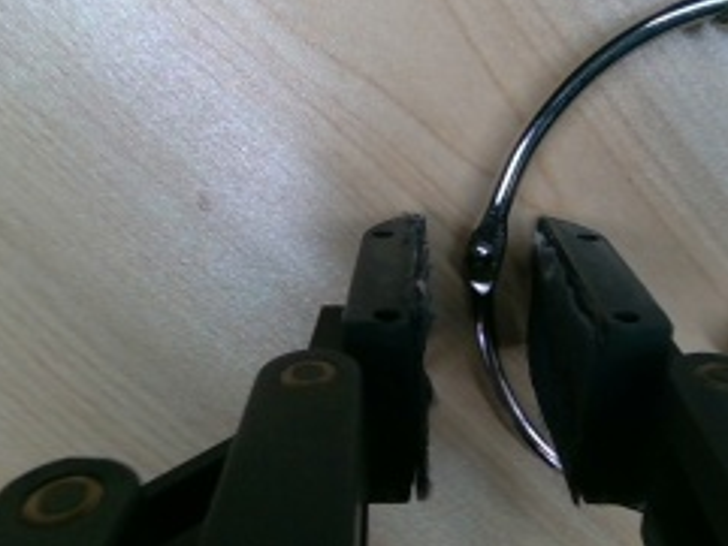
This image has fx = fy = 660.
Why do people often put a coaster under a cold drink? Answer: A coaster catches the moisture that forms on the glass, so it doesn't leave a mark on the table.
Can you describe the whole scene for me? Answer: Two black gripper jaws reach in from the bottom of the view, over a pale surface with wood grain. A shiny, dark metal ring with a small hinge-like joint lies on the surface, with part of it between the open jaws. The ring runs out of view at the upper right.
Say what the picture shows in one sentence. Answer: The picture shows a black gripper with its jaws open on either side of part of a shiny metal ring on a pale wood-grain surface.
Can you estimate how far the pale wooden counter at [89, 116] is from the spot at [575, 1]? (Unit: mm) A rough figure will do. Answer: 75mm
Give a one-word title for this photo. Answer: Gripper
Give me the range from the camera to the pale wooden counter at [89, 116]. (Unit: mm) A rough figure will do. Answer: 103mm
Please report the distance between the lens and the spot at [152, 194]. (Unit: mm) A rough figure will do. Answer: 106mm
